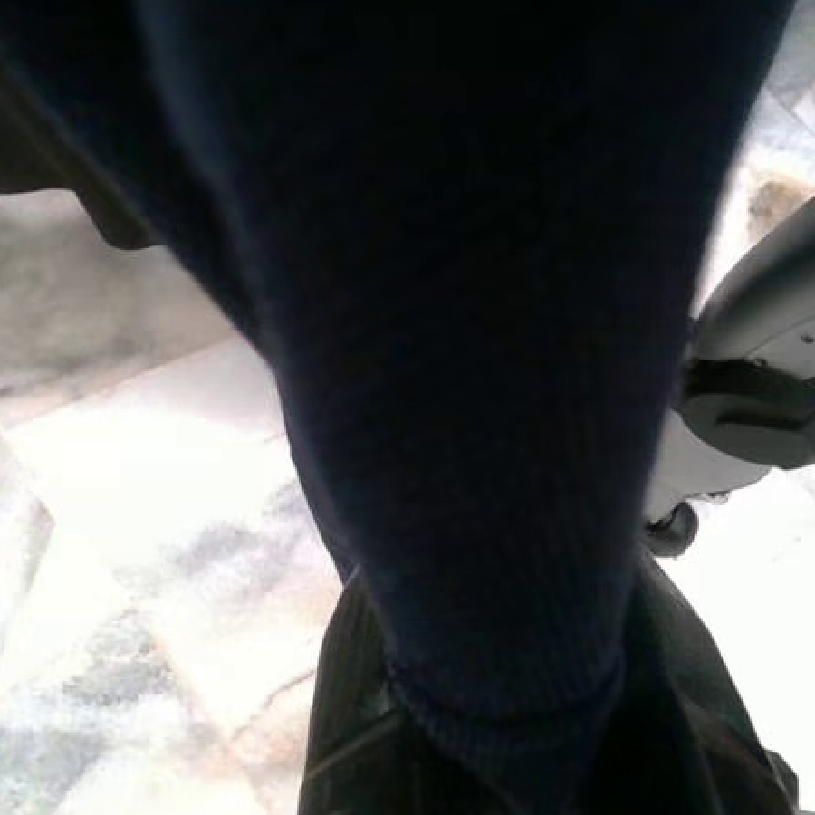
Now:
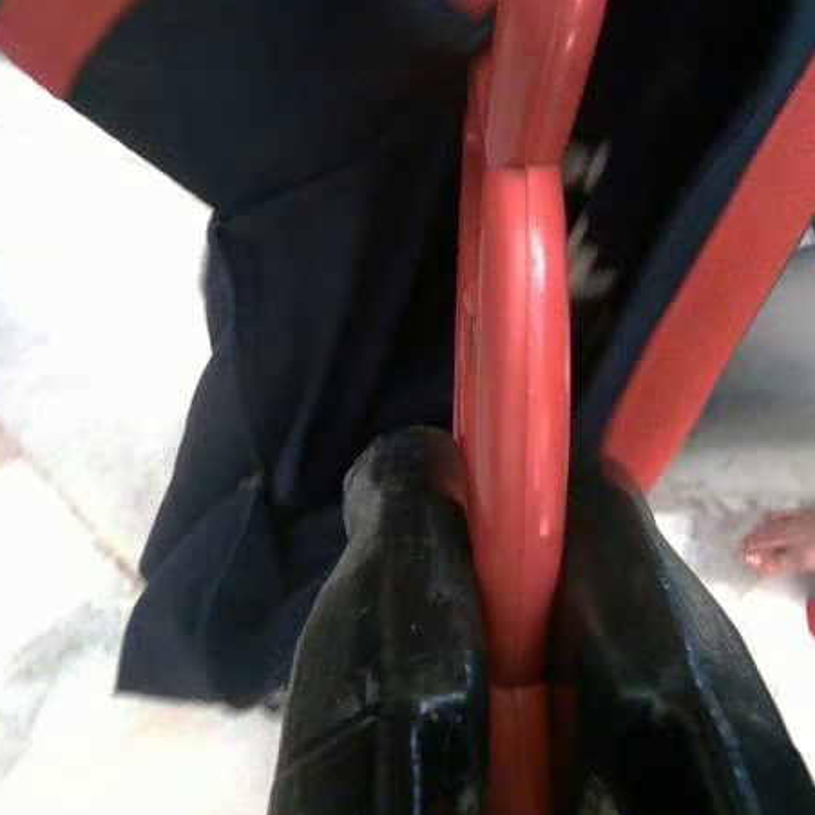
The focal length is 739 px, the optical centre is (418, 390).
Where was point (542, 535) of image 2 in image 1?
moved
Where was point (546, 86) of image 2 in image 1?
moved
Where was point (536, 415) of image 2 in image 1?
moved
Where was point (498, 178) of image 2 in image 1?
moved
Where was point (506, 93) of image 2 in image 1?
moved
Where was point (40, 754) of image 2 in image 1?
[281, 584]
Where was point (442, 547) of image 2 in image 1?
on the gripper
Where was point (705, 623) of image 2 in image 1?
on the gripper
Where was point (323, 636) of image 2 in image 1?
on the gripper
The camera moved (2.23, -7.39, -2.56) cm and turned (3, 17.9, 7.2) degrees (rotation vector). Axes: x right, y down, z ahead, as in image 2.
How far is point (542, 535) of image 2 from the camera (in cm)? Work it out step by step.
Match in image 1: it moved, so can't triangulate
Depth by eye ≈ 6.5 cm
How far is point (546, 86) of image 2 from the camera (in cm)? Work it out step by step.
Match in image 1: it moved, so can't triangulate
Depth by eye ≈ 6.3 cm
